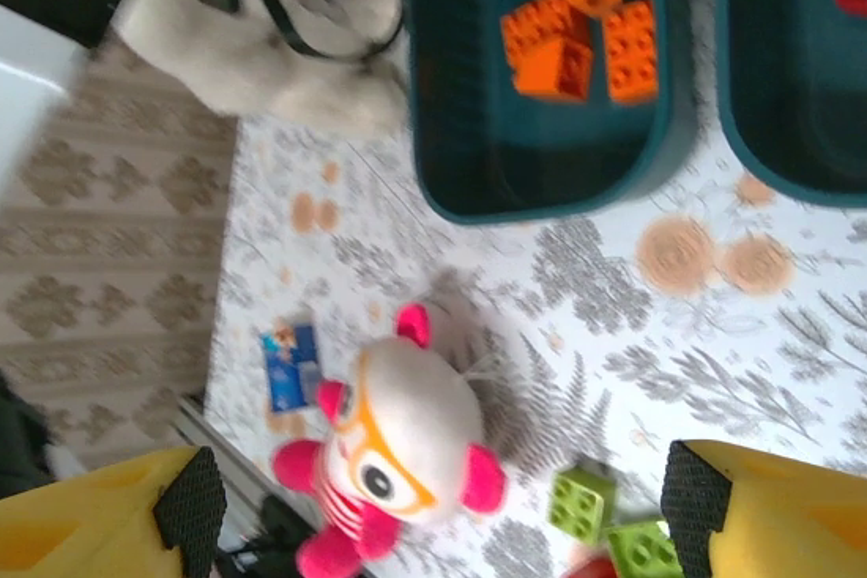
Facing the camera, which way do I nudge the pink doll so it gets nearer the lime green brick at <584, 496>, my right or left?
left
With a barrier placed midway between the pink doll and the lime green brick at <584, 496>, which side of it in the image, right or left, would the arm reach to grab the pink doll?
left
